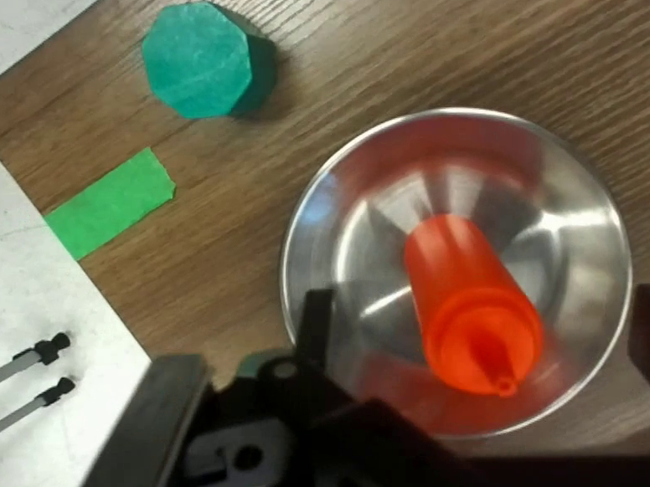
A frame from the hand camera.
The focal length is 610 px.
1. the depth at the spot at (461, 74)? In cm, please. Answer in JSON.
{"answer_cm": 24.9}
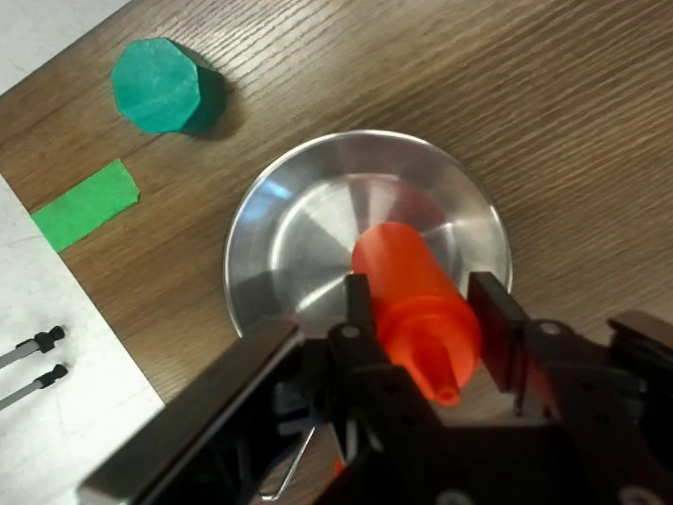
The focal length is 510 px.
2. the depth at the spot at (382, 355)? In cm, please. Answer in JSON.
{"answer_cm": 11.7}
